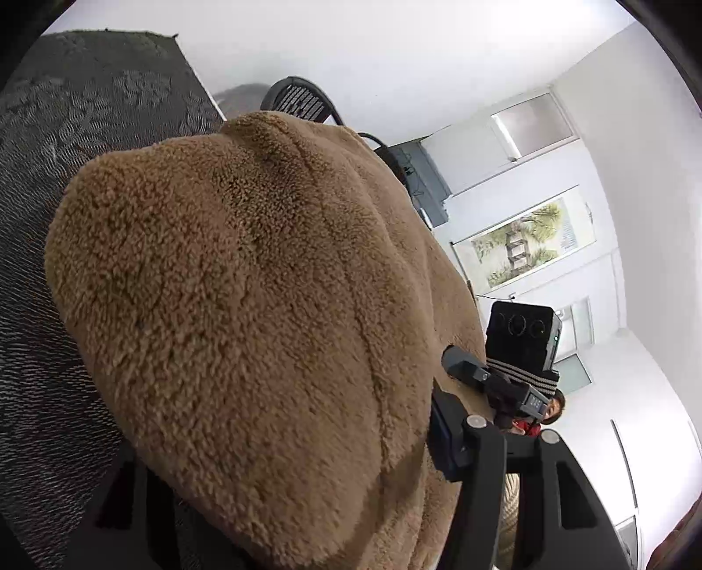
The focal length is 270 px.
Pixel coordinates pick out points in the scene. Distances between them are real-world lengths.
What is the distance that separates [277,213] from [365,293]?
32 millimetres

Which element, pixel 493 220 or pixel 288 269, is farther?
pixel 493 220

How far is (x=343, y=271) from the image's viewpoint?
7.2 cm

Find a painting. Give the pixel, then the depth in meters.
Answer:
(521, 240), 2.745 meters

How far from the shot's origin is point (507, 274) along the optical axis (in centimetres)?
296.1

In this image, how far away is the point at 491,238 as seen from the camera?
2872mm

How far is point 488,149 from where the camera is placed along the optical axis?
96.35 inches

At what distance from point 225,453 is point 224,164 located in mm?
74

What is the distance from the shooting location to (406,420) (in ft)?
0.244

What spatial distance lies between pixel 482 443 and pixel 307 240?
7.9 centimetres

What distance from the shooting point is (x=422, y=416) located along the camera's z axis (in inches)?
3.13

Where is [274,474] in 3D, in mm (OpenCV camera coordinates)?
(-15, 39, 49)

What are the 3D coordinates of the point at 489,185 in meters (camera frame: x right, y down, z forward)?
(1.688, -1.334, 2.640)

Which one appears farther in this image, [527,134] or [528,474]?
[527,134]

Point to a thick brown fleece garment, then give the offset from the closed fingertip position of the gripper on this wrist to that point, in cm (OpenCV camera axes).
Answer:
[246,281], offset (-2.3, -3.9, -7.0)

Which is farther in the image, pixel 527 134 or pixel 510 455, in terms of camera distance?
pixel 527 134

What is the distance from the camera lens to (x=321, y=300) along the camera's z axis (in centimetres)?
6.8

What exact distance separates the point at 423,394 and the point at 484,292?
3535 millimetres

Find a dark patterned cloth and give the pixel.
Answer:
[66, 145]

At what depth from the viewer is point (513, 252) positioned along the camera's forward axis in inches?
111.51
